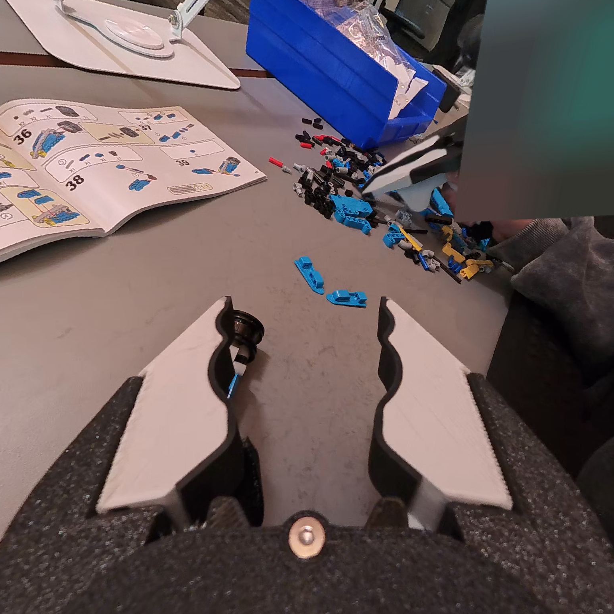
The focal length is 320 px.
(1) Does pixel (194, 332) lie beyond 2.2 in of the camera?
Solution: Yes
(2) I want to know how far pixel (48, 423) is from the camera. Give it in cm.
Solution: Around 15.1 cm
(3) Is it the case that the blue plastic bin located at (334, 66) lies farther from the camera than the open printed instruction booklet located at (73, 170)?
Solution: Yes
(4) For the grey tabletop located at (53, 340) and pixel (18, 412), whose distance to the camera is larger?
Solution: The grey tabletop located at (53, 340)
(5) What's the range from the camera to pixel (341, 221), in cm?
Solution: Around 36.7 cm
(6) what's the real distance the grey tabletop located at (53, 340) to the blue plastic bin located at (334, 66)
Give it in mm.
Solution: Around 503 mm
